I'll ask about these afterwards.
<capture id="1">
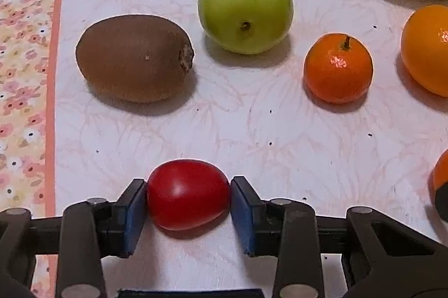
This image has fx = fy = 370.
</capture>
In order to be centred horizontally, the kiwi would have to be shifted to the right.
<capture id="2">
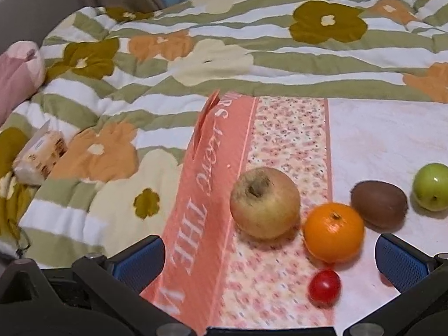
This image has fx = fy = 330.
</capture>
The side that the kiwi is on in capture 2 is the right.
